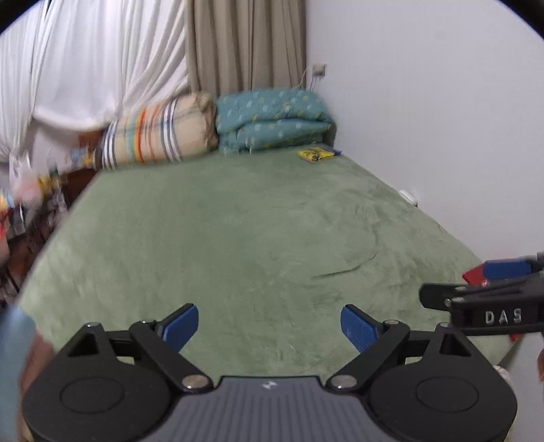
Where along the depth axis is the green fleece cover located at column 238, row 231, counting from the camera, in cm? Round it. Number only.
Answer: 71
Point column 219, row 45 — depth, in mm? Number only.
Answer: 1301
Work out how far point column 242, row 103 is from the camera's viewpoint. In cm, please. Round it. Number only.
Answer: 137
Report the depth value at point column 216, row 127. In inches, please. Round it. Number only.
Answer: 55
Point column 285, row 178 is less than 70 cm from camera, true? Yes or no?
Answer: No
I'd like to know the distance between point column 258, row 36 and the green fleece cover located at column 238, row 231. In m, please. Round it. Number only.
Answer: 1.57
